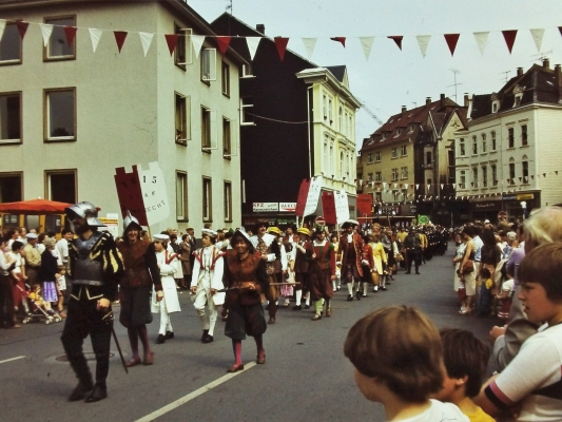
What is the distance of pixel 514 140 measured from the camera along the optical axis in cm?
6102

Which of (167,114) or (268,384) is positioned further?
(167,114)

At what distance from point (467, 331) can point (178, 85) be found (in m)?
26.7

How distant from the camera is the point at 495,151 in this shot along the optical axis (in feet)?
210

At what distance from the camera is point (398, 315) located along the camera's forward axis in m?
1.95

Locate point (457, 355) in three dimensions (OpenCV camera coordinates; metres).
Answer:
(0.61, 0.50, 2.40)

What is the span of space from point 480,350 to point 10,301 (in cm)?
1284

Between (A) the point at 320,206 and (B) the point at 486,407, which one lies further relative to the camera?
(A) the point at 320,206

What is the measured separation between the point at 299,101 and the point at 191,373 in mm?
39314

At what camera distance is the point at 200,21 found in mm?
29566

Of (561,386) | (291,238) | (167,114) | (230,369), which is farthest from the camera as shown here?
(167,114)

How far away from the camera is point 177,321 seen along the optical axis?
1408 centimetres

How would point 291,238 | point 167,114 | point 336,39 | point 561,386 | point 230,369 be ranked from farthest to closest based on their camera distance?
point 167,114
point 291,238
point 336,39
point 230,369
point 561,386

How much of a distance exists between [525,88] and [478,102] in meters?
8.93

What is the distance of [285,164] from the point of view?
46.2 meters

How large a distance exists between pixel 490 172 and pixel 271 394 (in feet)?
201

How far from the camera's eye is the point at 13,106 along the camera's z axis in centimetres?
2776

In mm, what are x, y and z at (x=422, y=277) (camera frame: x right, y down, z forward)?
(5250, 2488, 25660)

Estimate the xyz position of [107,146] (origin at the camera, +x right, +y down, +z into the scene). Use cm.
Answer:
(-673, -251, 2680)

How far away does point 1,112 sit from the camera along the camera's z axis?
27.8 m

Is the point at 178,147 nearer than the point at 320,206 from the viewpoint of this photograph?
Yes

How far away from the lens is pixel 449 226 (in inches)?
2912

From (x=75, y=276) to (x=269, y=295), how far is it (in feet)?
9.66
